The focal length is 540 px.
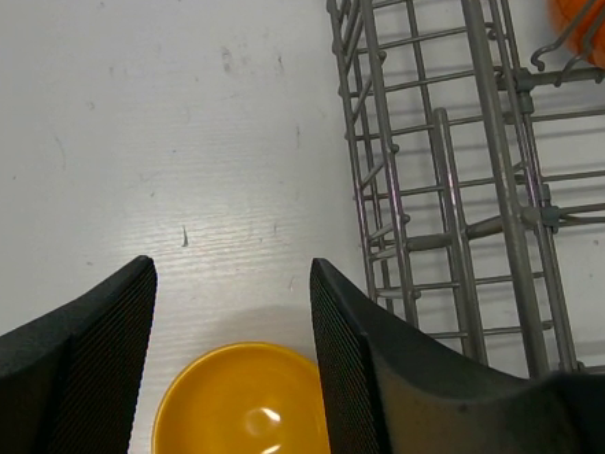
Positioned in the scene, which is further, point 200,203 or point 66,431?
point 200,203

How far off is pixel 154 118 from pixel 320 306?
0.282m

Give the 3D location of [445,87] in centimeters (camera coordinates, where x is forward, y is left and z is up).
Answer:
(37.5, -9.7, 9.6)

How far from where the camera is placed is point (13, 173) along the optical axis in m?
0.367

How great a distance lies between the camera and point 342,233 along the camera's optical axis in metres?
0.368

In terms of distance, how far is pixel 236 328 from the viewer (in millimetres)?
359

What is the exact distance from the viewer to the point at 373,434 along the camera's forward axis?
0.077 m

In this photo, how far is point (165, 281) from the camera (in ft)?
1.185

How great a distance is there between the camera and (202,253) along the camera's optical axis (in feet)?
1.195

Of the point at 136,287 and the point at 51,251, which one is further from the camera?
the point at 51,251

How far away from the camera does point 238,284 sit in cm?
36.3

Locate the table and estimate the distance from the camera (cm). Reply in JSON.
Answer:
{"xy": [89, 78], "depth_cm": 37.7}

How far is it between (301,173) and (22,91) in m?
0.215

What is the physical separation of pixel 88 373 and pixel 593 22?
322 mm

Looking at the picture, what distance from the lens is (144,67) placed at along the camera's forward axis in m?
0.379

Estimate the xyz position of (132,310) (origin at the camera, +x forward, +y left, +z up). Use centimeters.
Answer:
(12.1, 3.9, -1.9)

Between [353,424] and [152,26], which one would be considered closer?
[353,424]

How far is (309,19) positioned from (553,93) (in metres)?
0.176
